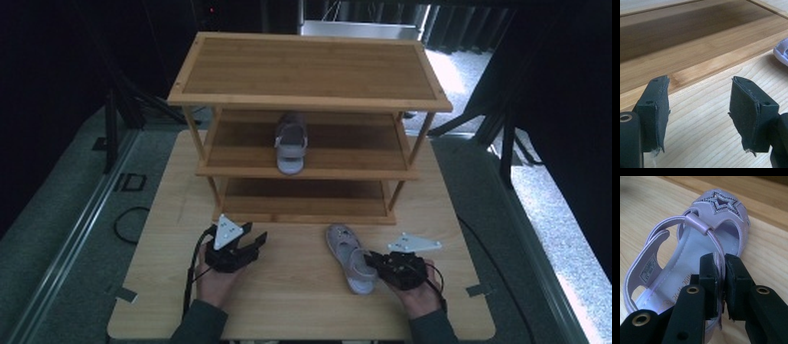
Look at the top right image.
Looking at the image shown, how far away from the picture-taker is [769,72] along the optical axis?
24.8cm

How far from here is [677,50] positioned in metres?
0.253

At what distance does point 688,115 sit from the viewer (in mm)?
181

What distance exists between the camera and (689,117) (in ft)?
0.589

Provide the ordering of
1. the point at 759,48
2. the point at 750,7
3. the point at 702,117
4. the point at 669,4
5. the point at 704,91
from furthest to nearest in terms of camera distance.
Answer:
the point at 750,7, the point at 669,4, the point at 759,48, the point at 704,91, the point at 702,117

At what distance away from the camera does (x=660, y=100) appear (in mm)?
80

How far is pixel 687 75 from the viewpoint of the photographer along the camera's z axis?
21.0cm

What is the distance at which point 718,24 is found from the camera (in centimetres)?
32.4

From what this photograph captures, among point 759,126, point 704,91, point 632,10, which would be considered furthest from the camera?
point 632,10

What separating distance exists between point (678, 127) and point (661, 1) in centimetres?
32.4

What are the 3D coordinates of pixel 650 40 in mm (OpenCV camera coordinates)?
(-85, -70, 263)

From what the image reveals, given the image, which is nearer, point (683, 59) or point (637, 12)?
point (683, 59)

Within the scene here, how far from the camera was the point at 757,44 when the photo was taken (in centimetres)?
27.8

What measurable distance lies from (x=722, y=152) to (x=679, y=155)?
0.039 meters

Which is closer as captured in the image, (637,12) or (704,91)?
(704,91)

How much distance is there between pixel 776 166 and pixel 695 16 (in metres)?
0.317

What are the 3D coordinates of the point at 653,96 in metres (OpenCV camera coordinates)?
(-0.024, 0.006, 0.079)

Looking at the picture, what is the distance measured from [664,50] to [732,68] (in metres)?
0.103

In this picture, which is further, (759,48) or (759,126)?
(759,48)

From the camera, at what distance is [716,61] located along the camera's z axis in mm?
237

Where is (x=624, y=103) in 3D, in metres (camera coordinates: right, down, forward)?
(-0.084, 0.020, 0.170)

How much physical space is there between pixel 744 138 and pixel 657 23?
276mm

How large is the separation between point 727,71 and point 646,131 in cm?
17.9
